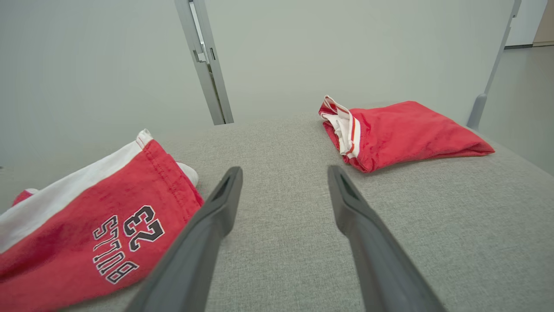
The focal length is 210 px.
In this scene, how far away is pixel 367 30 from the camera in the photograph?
2.166 ft

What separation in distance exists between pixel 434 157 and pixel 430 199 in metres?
0.085

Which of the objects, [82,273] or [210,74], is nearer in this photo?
[82,273]

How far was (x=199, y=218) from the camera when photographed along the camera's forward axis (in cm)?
7.7

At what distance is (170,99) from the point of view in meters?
0.741

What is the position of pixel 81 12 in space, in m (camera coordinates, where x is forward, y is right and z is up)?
(0.587, -0.566, 0.413)

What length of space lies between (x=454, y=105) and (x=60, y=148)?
156.3 centimetres

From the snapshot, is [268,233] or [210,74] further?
[210,74]

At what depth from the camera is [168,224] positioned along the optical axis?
0.202 m

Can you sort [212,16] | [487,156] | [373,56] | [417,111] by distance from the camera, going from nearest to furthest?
[487,156]
[417,111]
[212,16]
[373,56]

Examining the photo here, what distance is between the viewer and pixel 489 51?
27.80 inches

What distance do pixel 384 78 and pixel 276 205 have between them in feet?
2.312

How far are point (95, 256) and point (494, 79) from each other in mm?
1176

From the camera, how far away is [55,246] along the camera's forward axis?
189 mm

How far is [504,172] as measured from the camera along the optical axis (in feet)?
0.844

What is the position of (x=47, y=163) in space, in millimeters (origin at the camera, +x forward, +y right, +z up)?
(845, -947, -33)

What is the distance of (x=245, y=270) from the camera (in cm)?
19.3

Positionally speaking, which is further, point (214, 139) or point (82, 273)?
point (214, 139)

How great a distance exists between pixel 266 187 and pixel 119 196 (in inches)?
6.15

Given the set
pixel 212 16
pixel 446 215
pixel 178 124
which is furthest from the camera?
pixel 178 124

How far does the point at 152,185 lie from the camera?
0.713 ft

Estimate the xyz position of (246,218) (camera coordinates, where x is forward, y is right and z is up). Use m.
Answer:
(0.237, -0.033, -0.070)

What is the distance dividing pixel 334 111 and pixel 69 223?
0.374 meters
